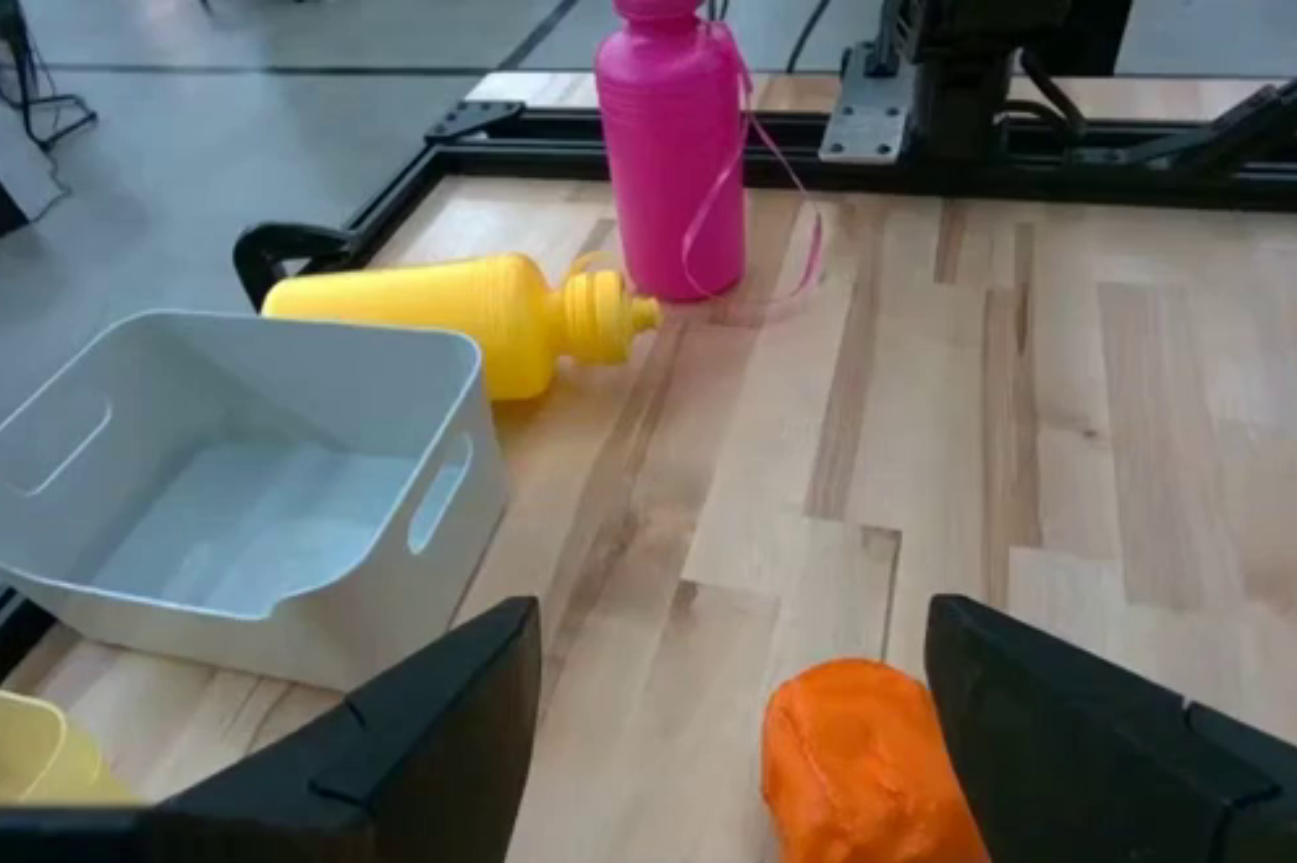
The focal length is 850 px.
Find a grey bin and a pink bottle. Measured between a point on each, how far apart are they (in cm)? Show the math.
Grey bin: at (231, 495), depth ≈ 41.6 cm
Pink bottle: at (668, 64), depth ≈ 39.7 cm
Difference in the image plane ≈ 29.6 cm
Depth difference = 41.6 − 39.7 = 1.9 cm
Total distance = √(difference in the image plane² + depth difference²) = √(29.6² + 1.9²) = 29.7 cm
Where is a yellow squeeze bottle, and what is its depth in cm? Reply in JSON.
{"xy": [487, 299], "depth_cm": 40.6}
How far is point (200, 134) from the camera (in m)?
2.953
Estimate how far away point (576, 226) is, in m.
0.561
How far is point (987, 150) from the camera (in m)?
0.521
